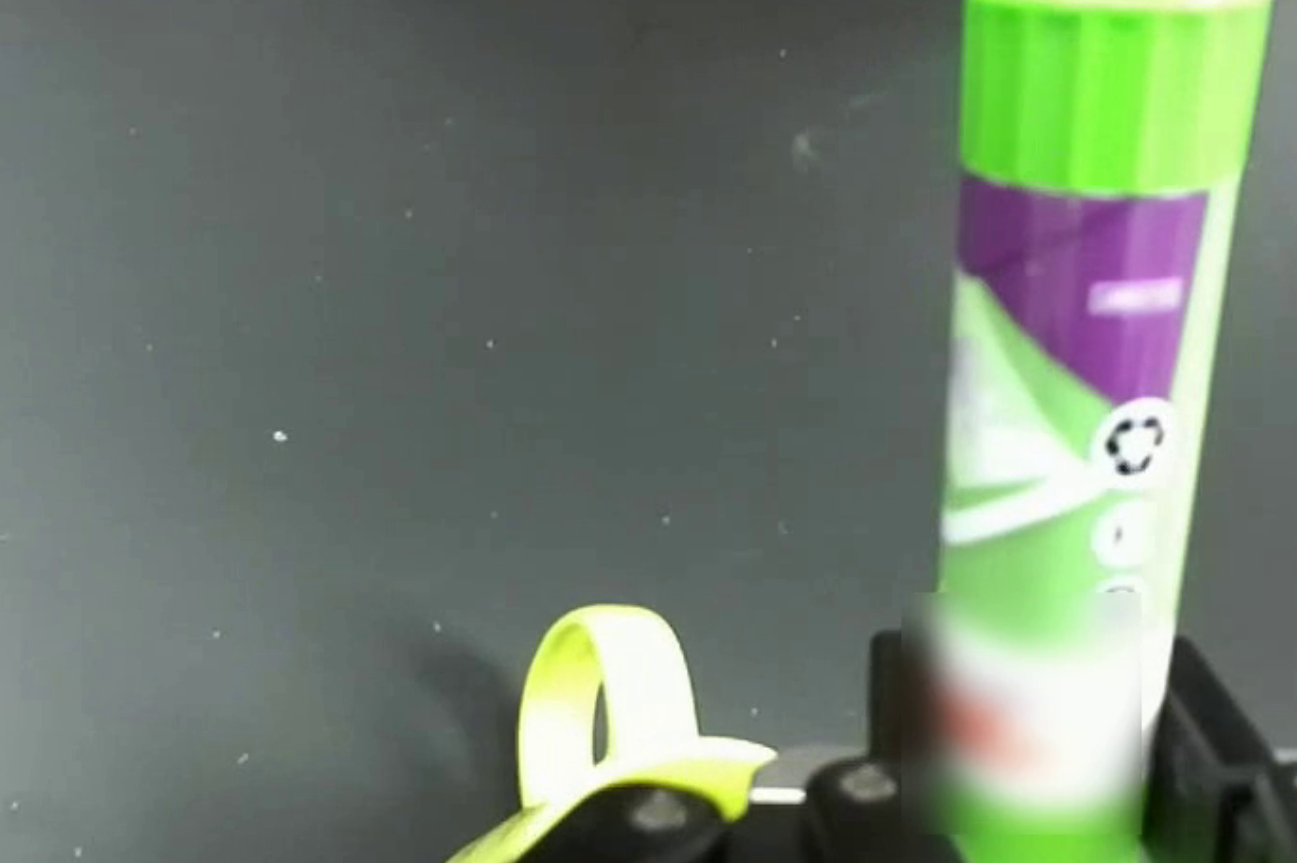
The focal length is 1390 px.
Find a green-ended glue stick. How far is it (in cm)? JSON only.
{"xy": [1110, 46], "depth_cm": 11.4}
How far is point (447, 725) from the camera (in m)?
0.335
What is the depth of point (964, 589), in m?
0.145
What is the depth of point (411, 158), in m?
0.380
